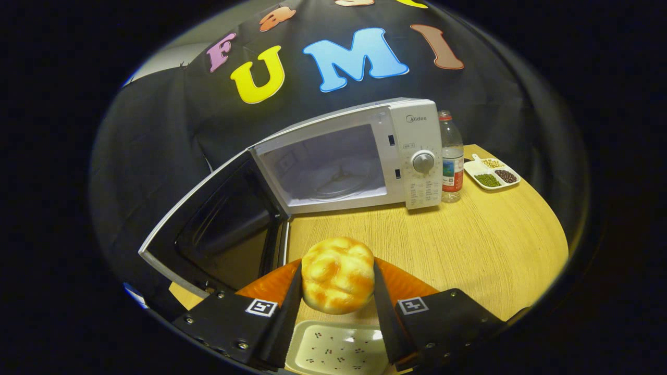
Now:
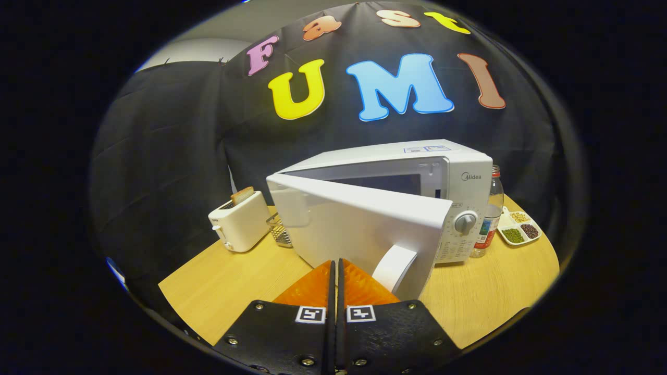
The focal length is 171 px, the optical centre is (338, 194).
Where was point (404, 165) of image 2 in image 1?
[354, 119]
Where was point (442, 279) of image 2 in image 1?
[419, 226]
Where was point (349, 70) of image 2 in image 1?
[305, 50]
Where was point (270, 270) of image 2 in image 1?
hidden
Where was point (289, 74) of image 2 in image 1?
[249, 63]
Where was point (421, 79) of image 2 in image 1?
[374, 49]
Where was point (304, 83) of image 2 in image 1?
[264, 69]
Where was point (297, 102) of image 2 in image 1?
[260, 86]
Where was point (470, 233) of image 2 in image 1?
[432, 173]
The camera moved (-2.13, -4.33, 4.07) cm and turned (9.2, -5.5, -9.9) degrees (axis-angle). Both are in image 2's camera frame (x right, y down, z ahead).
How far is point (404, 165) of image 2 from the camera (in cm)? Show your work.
In image 1: (354, 119)
Lens distortion: too large to triangulate
Depth by eye ≈ 22.2 cm
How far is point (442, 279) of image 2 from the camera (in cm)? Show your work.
In image 1: (419, 226)
Lens distortion: too large to triangulate
Depth by eye ≈ 23.5 cm
